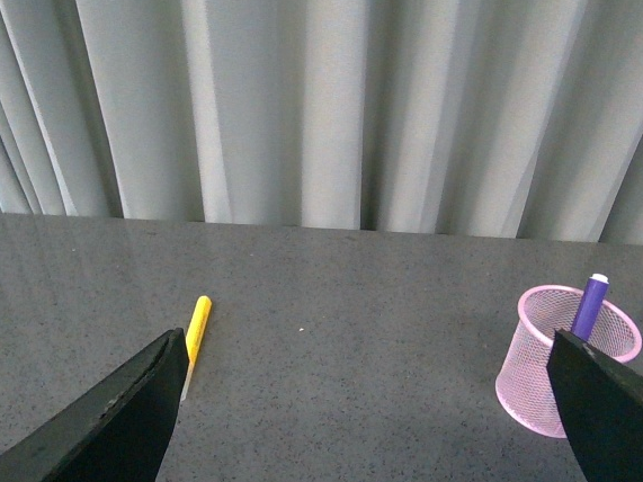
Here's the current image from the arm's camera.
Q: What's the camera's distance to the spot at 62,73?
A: approximately 57.3 cm
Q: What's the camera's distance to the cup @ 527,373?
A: approximately 36.0 cm
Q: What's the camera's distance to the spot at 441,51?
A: approximately 53.4 cm
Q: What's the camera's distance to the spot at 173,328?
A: approximately 46.6 cm
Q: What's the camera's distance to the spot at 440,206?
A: approximately 67.4 cm
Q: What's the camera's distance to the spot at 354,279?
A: approximately 55.7 cm
